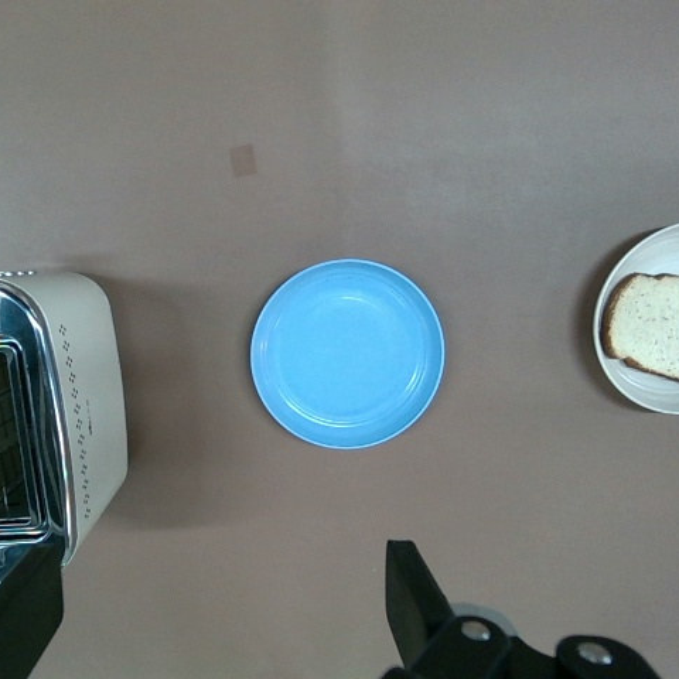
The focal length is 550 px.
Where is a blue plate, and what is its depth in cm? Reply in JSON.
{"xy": [347, 343], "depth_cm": 57.6}
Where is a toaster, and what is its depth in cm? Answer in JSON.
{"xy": [20, 343], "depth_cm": 40.7}
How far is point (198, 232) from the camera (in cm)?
57.0
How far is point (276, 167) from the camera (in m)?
0.557
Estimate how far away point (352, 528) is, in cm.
62.1
